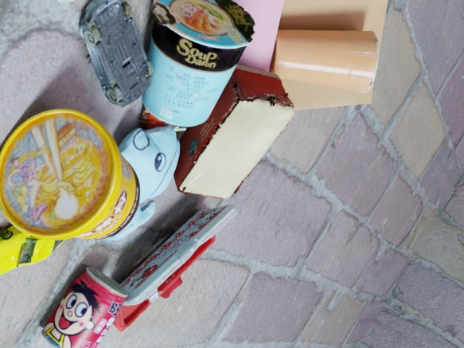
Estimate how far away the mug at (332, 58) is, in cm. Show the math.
Endpoints: (274, 49), (377, 64)
Real size ≈ 12.8 cm
Apparent size = √((377 − 274)² + (64 − 49)²) = 104 px
Focal length ≈ 730 px
Depth = focal length × real size ÷ apparent size = 730 × 12.8 ÷ 104 = 89.8 cm
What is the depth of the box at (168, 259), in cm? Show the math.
Endpoints: (114, 323), (235, 206)
Real size ≈ 23.0 cm
Apparent size = √((235 − 114)² + (323 − 206)²) = 168 px
Depth = focal length × real size ÷ apparent size = 730 × 23.0 ÷ 168 = 99.9 cm
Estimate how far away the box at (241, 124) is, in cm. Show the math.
Endpoints: (276, 75), (186, 193)
Real size ≈ 17.7 cm
Apparent size = √((276 − 186)² + (193 − 75)²) = 148 px
Depth = focal length × real size ÷ apparent size = 730 × 17.7 ÷ 148 = 87.3 cm
